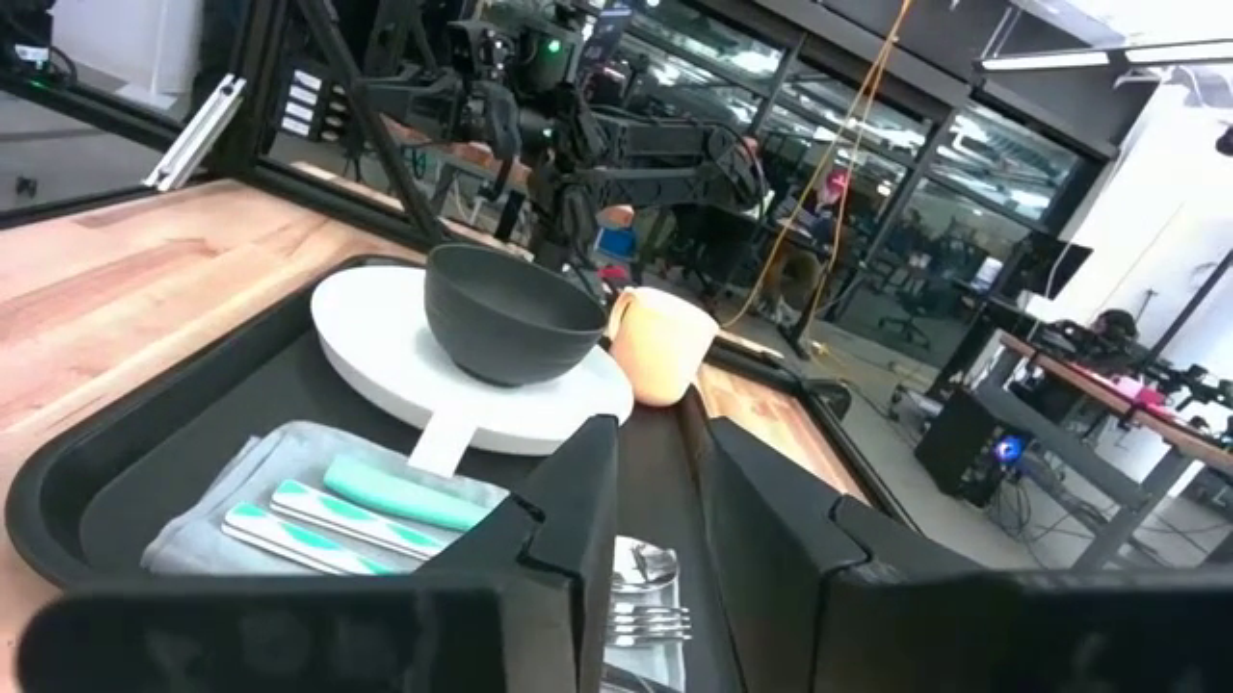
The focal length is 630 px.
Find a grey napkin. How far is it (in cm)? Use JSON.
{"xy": [189, 549], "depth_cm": 25.1}
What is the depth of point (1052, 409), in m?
3.170
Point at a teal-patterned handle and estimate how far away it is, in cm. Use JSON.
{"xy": [297, 499], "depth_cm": 29.6}
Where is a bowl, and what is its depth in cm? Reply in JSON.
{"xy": [515, 320], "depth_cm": 43.1}
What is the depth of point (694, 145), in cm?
78.1
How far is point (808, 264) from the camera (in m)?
3.902
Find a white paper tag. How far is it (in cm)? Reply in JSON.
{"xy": [447, 434], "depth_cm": 37.0}
